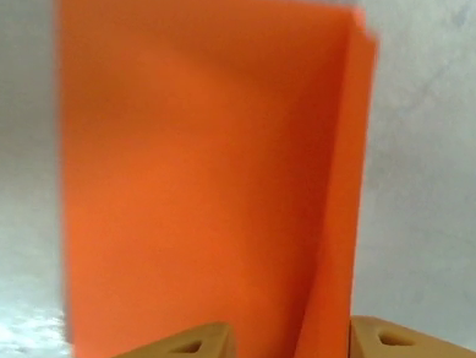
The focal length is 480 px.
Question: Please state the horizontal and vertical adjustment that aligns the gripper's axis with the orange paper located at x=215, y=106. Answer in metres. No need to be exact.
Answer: Move 0.02m to the left and 0.03m up.

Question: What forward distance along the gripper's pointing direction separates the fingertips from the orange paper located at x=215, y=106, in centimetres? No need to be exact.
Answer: 6cm from the fingertips.

